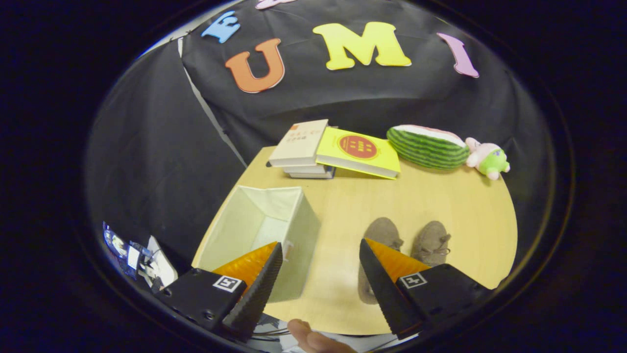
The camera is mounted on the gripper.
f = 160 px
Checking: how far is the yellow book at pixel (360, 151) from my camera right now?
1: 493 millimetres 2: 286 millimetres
1

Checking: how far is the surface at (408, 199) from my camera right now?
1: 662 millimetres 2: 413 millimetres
2

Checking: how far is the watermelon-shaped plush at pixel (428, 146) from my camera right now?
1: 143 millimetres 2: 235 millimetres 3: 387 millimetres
3

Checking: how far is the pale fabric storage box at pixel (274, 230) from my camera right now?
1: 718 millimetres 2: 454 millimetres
2

